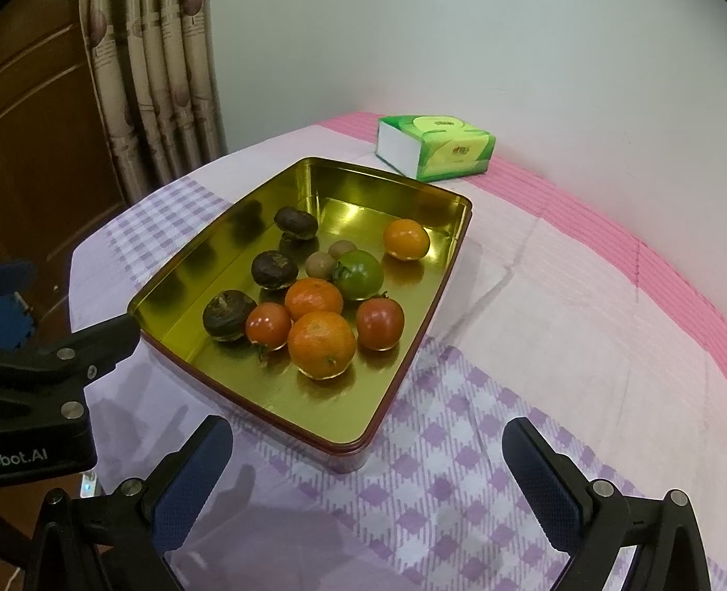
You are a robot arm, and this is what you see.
depth of pixel (480, 555): 0.13 meters.
camera depth of pixel (364, 371): 0.21 meters.
pixel (197, 398) distance from viewpoint: 0.18 meters.
